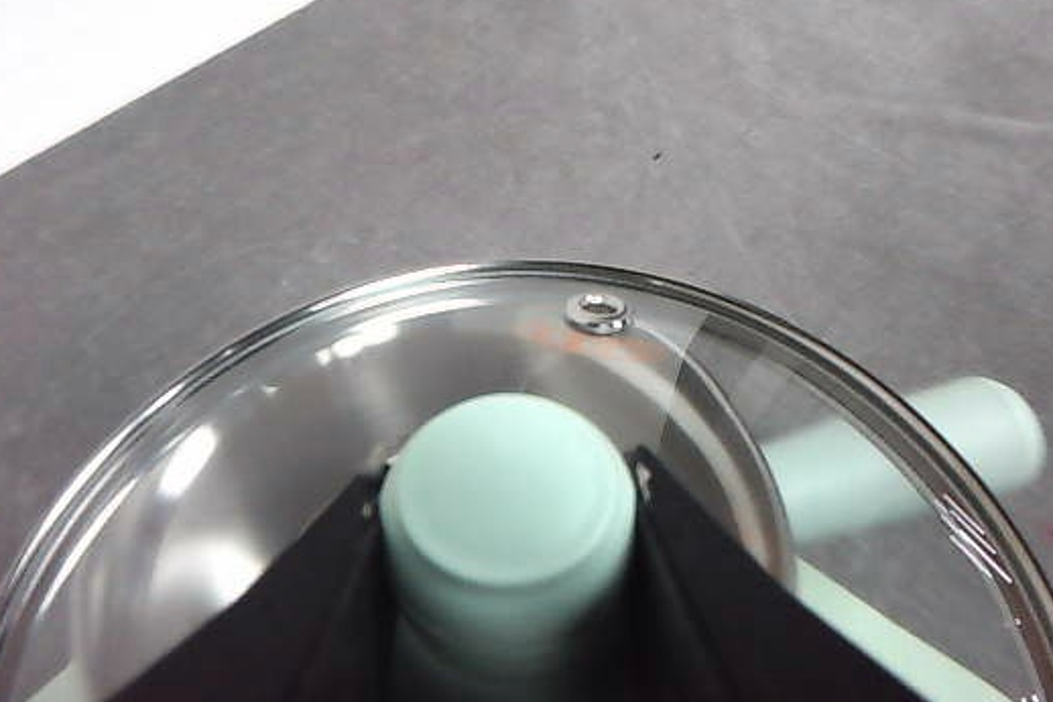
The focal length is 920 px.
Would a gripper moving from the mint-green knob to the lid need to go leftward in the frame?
no

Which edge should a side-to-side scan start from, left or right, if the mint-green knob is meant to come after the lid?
right

